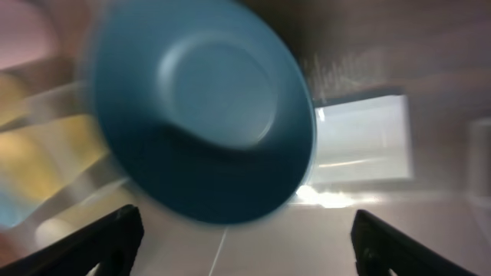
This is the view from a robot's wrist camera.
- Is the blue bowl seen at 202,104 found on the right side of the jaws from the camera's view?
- nope
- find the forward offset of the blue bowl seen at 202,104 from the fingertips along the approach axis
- Approximately 146 millimeters.
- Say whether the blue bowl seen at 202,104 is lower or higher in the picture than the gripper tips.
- Higher.
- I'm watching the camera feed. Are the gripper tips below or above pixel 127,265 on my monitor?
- Above.
